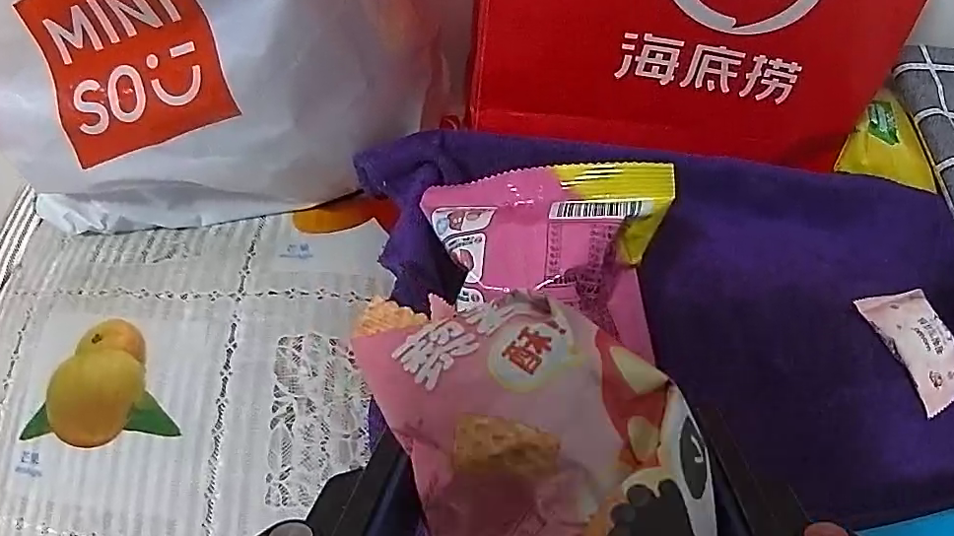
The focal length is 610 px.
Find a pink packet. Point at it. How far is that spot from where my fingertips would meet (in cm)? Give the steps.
Where the fingertips would meet: at (553, 424), depth ≈ 13.1 cm
Pink packet: at (569, 234), depth ≈ 22.3 cm
Ahead = object depth − fingertip depth = 22.3 − 13.1 = 9.2 cm
Right of the fingertips ≈ 0.5 cm
Down from the fingertips ≈ -4.7 cm
Total distance = √(ahead² + right² + down²) = √(9.2² + 0.5² + (-4.7)²) = 10.3 cm
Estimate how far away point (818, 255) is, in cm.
33.0
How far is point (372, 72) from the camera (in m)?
0.253
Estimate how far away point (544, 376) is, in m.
0.094
